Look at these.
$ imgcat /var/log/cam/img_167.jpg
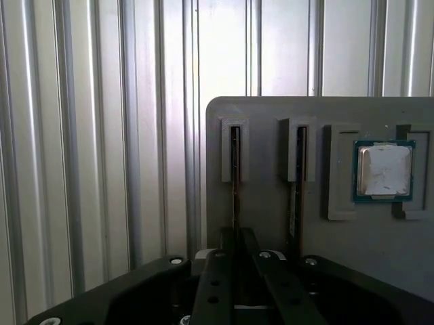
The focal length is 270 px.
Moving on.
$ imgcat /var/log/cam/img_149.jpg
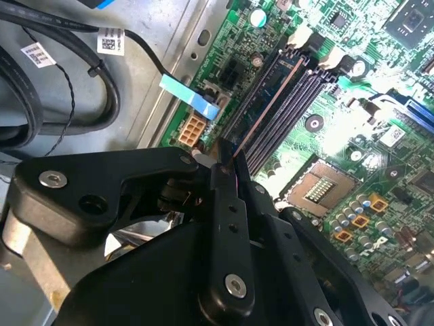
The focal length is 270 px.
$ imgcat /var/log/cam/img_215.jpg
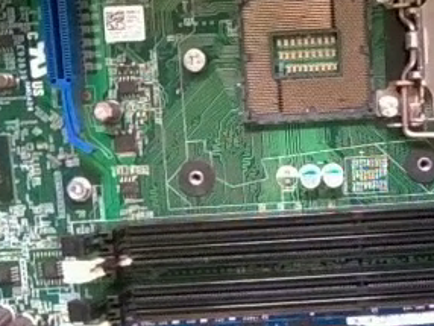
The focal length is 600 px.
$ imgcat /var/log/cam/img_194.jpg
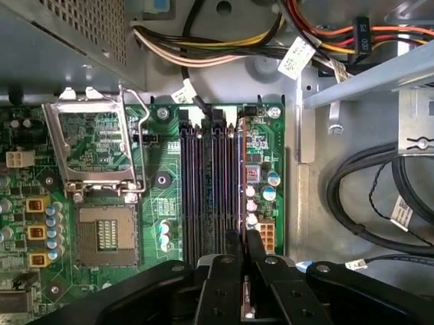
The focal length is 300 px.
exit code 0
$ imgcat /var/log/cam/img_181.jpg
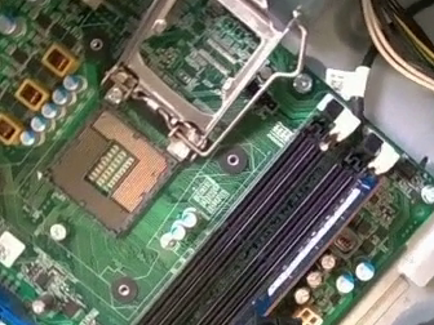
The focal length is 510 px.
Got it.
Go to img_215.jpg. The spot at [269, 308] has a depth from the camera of 19.4 cm.
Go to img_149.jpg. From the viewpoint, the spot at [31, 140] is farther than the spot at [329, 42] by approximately 2.4 cm.
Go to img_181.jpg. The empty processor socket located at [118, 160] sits 22.0 cm from the camera.
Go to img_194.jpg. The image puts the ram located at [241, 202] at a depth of 19.0 cm.
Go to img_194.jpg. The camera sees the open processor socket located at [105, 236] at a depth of 20.2 cm.
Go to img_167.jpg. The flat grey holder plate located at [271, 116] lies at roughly 16.0 cm from the camera.
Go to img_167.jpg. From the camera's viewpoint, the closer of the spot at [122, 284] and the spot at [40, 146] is the spot at [122, 284].
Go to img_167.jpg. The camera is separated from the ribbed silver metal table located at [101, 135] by 17.1 cm.
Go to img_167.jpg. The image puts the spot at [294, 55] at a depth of 16.6 cm.
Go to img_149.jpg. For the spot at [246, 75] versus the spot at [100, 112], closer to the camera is the spot at [246, 75].
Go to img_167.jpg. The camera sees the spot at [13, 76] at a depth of 16.6 cm.
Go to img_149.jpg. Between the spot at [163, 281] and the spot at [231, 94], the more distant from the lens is the spot at [231, 94].
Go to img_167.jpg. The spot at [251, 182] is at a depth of 16.4 cm.
